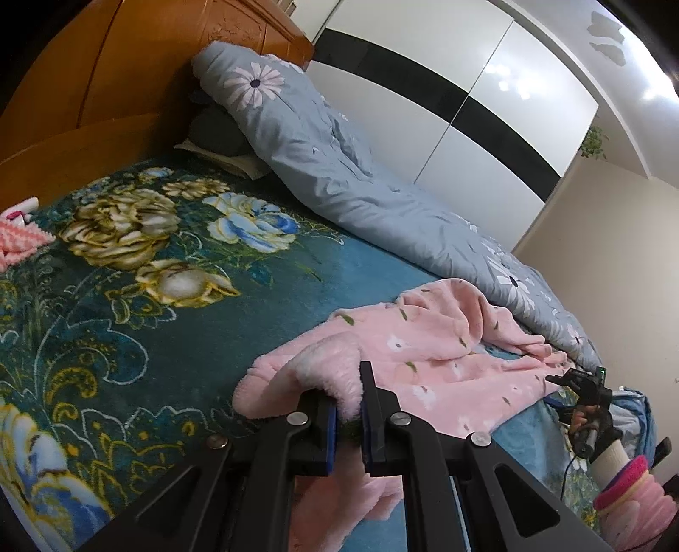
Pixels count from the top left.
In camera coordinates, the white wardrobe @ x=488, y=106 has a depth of 122.6 cm.
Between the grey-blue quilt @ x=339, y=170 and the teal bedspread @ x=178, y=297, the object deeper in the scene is the grey-blue quilt.
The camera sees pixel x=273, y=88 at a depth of 43.2 cm.
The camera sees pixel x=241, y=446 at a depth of 6.9 cm.
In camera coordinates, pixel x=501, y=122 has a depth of 127.3 cm.
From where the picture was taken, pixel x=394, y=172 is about 162.0 cm away.
